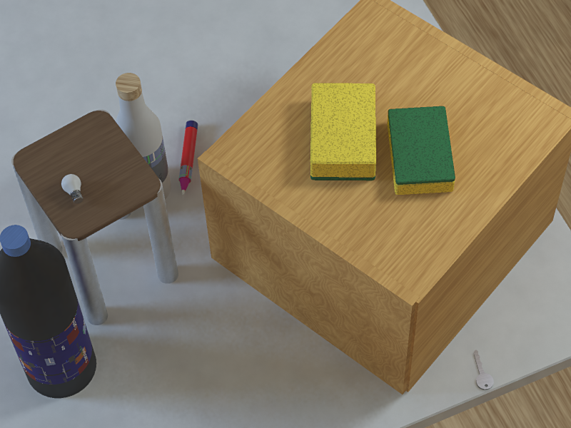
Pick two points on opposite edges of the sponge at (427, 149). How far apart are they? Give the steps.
Physical span ≈ 6.9 cm
Opposite edges: (390, 153), (450, 147)
Span in the image = √((450 - 390)² + (153 - 147)²) = 60 px
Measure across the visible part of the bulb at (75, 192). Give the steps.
Physical span ≈ 3.5 cm
Opposite edges: (67, 175), (80, 202)
Span in the image = √((80 - 67)² + (202 - 175)²) = 30 px
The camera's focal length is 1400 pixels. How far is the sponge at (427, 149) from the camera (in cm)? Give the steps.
Distance from the camera = focal length · physical span / span in the image = 1400 · 6.9 / 60 = 161.0 cm
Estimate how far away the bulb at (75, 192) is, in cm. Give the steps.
Distance from the camera = focal length · physical span / span in the image = 1400 · 3.5 / 30 = 163.3 cm
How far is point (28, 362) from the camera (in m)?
1.642
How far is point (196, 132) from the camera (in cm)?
190.9
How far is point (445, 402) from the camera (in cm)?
169.8
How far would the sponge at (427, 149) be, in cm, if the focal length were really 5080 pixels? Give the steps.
Distance from the camera = focal length · physical span / span in the image = 5080 · 6.9 / 60 = 584.2 cm
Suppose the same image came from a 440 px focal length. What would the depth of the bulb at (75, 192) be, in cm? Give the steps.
Distance from the camera = focal length · physical span / span in the image = 440 · 3.5 / 30 = 51.3 cm
